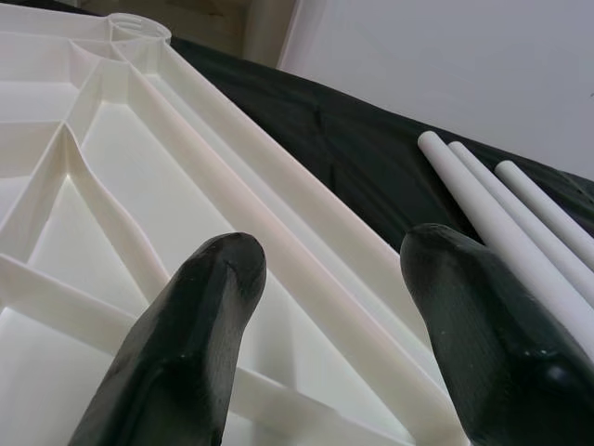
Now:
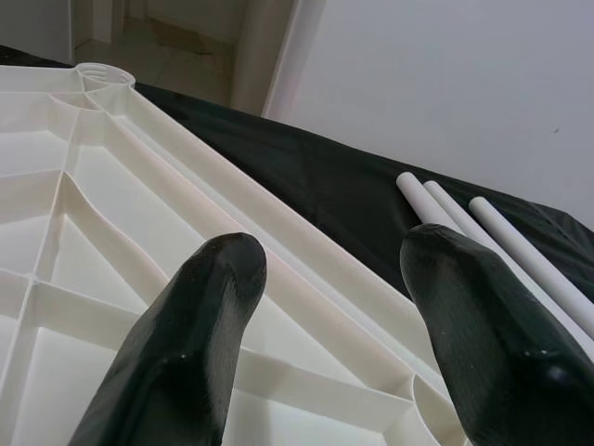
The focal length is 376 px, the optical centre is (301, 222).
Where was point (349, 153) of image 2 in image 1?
[369, 111]
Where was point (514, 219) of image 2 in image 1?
[542, 186]
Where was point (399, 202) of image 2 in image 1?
[422, 162]
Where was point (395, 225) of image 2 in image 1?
[418, 186]
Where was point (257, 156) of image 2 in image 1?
[271, 111]
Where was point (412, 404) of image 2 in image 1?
hidden
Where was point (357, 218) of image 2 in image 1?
[378, 177]
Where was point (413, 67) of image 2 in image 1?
[440, 19]
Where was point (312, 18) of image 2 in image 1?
out of view
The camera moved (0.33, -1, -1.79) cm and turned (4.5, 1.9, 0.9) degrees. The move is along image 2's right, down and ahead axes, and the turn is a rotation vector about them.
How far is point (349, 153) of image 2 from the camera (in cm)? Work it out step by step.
Match in image 1: (369, 111)
Lens distortion: small
Corrected for the turn = (369, 111) rotated by (-4.5, -1.9, -0.9) degrees = (354, 142)
Disparity in y = 142 − 153 = -11 px
Pixels from centre = 142 − 222 = -80 px
Depth = (focal length × move down − pixels from centre × move ahead) / disparity = (376 × (-1) − (-80) × (-1.79)) / (-11) = (-376 − 143.2) / (-11) = -519.2 / (-11) = 47.2 cm
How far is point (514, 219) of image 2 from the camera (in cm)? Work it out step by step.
Match in image 1: (542, 186)
Lens distortion: small
Corrected for the turn = (542, 186) rotated by (-4.5, -1.9, -0.9) degrees = (523, 212)
Disparity in x = 523 − 514 = 9 px, too small to triangulate
Depth ≈ 54.5 cm
